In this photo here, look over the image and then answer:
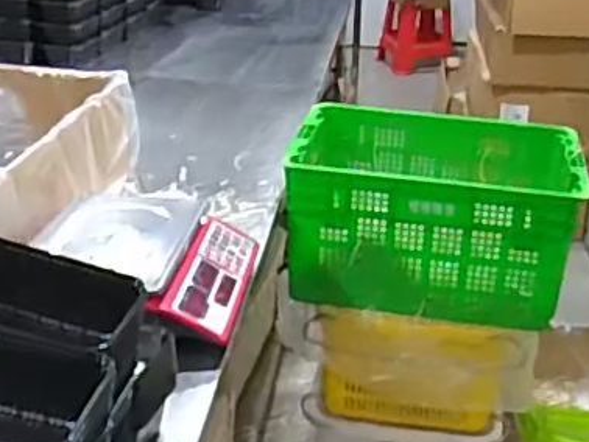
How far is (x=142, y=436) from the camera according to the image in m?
1.11

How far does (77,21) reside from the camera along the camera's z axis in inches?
98.91

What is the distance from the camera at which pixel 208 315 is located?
1.30m

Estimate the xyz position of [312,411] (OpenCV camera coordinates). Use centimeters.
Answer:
(4.4, 45.2, 214.1)

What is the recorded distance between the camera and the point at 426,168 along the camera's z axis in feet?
7.11

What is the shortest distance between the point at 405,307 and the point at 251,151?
506mm

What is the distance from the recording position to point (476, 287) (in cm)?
185.5

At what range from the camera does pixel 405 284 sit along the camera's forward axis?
186.7 cm

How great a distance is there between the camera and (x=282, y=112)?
90.11 inches

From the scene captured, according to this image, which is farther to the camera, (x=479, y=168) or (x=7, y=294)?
(x=479, y=168)

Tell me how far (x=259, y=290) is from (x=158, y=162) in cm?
46.8

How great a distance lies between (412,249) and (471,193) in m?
0.18

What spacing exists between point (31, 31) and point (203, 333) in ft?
5.24

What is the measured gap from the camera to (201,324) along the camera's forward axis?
1.26m

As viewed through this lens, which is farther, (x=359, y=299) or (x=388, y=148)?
(x=388, y=148)

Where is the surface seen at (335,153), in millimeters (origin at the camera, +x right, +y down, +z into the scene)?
(101, -165, 2153)

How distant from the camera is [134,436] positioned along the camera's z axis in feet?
3.54

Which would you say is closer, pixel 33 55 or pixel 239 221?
pixel 239 221

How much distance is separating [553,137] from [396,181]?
49.0 centimetres

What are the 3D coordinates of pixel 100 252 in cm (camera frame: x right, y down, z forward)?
(-27.8, 4.5, 130.8)

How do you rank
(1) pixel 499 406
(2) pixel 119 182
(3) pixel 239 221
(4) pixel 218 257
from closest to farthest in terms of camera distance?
1. (4) pixel 218 257
2. (3) pixel 239 221
3. (2) pixel 119 182
4. (1) pixel 499 406

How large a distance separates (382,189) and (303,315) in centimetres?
36.2

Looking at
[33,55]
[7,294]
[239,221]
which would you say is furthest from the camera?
[33,55]
